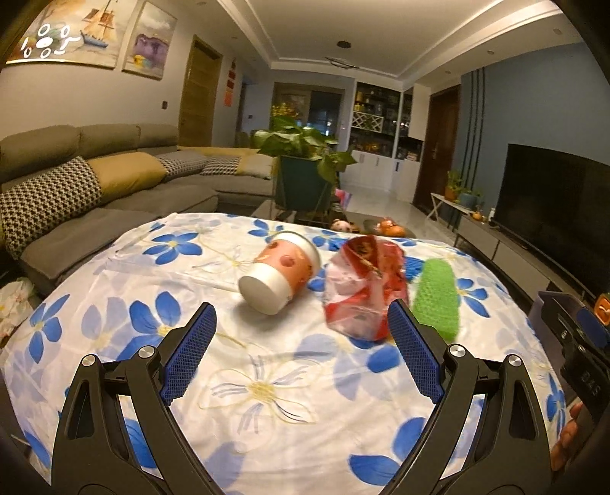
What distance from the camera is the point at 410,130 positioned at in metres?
3.79

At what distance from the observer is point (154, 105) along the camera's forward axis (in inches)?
65.63

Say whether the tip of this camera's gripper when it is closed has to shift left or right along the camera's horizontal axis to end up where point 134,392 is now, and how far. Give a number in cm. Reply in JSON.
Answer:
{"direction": "left", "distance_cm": 5.0}

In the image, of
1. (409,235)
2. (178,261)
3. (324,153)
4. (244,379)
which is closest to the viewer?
(244,379)

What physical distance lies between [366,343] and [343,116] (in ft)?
16.76

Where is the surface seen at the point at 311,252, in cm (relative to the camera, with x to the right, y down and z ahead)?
(1.0, 1.1, 26.4)

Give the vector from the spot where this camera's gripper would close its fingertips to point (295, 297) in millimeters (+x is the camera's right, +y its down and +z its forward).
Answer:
(-9, 31, 142)

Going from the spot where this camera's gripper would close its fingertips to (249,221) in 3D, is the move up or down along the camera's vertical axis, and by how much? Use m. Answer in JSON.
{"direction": "up", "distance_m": 0.080}

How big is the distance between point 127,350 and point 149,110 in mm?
2438

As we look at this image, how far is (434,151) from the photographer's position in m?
3.42

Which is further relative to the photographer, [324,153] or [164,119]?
[164,119]

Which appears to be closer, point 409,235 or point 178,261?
point 178,261

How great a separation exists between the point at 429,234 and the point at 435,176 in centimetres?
159.5

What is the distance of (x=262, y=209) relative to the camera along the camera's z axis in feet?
3.60

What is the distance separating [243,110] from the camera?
4419mm

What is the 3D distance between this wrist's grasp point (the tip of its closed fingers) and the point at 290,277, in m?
0.11

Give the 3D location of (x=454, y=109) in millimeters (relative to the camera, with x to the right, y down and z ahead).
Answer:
(2419, -2139, 2675)

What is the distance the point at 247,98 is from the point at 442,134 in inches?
157.90

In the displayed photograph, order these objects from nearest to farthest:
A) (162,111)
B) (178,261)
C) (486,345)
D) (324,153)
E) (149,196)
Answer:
1. (486,345)
2. (178,261)
3. (324,153)
4. (149,196)
5. (162,111)

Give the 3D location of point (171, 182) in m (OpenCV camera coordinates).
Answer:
(-1.025, -0.473, 1.562)

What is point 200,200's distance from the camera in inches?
51.91

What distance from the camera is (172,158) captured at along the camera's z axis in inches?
64.72

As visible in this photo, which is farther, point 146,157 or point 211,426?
point 146,157

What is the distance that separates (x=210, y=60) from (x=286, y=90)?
226.5 centimetres

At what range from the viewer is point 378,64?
3293mm

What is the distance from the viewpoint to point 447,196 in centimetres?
247.8

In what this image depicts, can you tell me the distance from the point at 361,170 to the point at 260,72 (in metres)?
3.17
